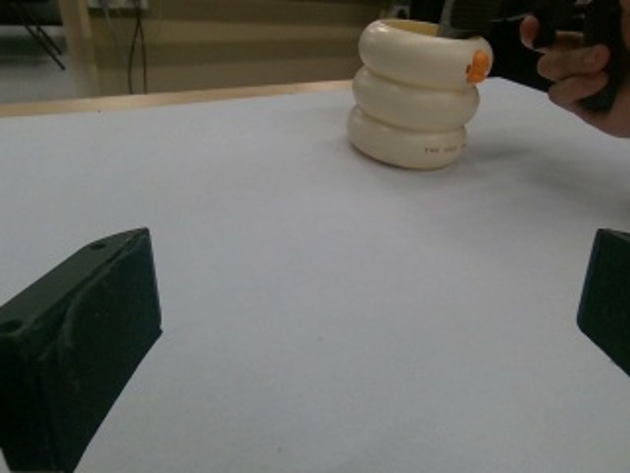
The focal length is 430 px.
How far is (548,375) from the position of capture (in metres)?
0.184

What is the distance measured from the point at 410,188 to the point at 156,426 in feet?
0.773

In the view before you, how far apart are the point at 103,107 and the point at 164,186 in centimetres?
21.4

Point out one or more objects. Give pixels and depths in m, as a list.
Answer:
- holder [416, 93]: 0.311 m

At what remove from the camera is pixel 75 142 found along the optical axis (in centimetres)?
32.2

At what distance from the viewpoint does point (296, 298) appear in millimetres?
208

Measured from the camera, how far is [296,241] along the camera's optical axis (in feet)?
0.811

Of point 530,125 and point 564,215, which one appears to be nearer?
point 564,215

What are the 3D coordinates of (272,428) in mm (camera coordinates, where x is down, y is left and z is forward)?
(68, 15, 151)

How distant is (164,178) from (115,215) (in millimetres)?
53

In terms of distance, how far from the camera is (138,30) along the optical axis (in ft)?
4.496

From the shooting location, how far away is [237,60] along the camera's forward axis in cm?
156.4

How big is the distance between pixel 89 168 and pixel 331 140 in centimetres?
19.3

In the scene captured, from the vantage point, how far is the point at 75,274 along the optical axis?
0.234 feet

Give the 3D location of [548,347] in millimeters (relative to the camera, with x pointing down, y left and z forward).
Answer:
(52, -109, 197)

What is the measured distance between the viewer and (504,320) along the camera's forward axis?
8.26 inches
